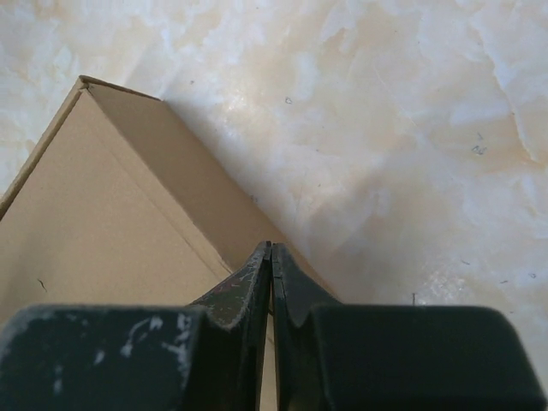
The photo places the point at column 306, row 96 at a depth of 7.3 inches.
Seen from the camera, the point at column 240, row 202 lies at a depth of 7.6 inches.
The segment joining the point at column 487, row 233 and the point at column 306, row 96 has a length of 4.6 inches.
